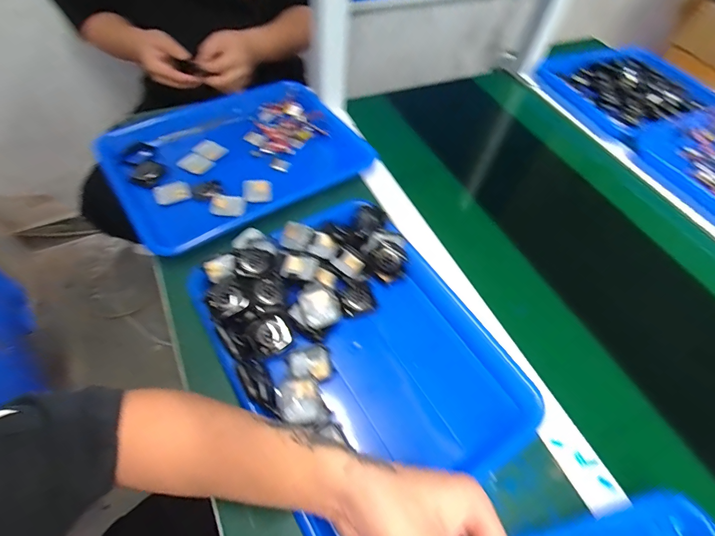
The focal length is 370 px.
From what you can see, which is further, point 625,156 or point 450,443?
point 625,156

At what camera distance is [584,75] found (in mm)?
736

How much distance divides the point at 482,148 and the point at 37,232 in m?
1.38

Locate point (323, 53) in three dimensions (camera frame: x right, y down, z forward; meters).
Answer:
(-0.051, -0.316, 0.543)

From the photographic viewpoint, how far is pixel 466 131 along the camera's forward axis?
78.4 cm

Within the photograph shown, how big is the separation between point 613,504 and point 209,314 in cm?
41.2

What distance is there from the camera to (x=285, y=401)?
1.158ft

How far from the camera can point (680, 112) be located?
688mm

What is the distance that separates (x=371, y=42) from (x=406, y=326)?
35.87 inches

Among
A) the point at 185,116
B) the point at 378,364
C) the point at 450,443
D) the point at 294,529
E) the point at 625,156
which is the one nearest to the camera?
the point at 294,529

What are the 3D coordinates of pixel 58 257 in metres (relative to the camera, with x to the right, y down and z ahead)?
(-1.015, -0.035, 1.249)

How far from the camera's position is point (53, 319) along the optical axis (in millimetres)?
1159

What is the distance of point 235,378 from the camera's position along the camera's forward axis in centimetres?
34.3

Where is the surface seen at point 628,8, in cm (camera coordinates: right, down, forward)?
(112.0, -107.0, 152.1)

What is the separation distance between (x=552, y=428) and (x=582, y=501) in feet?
0.21

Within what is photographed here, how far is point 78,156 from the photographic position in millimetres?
1228

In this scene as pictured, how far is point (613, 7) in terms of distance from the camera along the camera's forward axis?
1.53m

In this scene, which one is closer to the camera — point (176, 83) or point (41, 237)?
point (176, 83)

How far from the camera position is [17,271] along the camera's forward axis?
3.957 ft

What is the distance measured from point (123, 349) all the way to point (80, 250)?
59.3cm

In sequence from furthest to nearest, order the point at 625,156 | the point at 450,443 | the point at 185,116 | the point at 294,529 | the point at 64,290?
the point at 64,290
the point at 625,156
the point at 185,116
the point at 450,443
the point at 294,529

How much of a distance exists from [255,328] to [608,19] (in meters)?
2.02

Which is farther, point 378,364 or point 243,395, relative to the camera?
point 378,364
